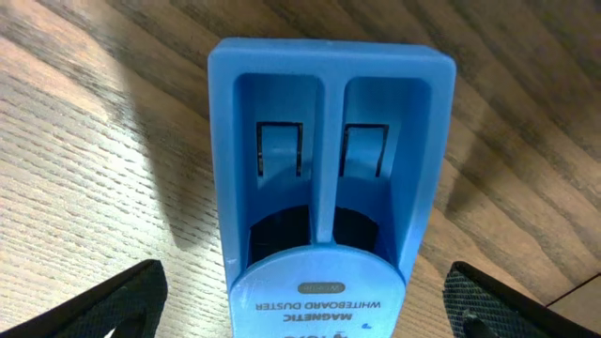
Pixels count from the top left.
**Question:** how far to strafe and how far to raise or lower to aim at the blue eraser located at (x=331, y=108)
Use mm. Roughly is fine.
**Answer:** right by 7, up by 55

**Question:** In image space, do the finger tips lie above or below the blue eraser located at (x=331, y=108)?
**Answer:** below

